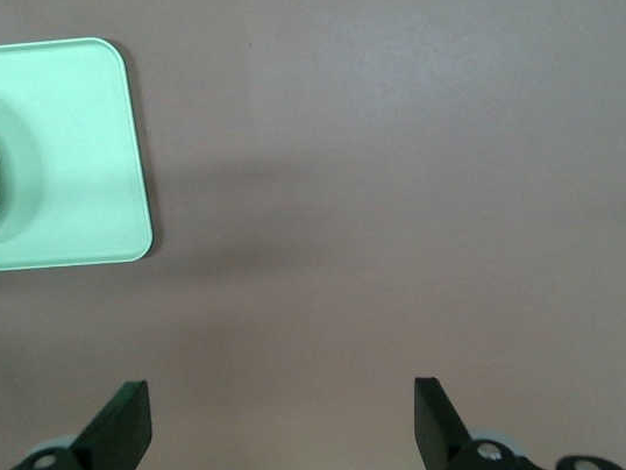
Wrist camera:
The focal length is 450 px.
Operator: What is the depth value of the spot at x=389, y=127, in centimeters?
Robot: I'd estimate 52.4 centimeters.
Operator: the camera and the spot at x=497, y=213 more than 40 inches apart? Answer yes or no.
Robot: No
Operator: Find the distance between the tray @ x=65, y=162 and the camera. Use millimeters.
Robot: About 540 millimeters.
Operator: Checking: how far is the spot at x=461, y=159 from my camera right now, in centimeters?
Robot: That's 53.2 centimeters.
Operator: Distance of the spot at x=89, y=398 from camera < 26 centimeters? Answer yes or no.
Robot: No
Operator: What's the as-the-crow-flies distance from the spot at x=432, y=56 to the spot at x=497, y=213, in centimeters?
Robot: ~20.3 centimeters
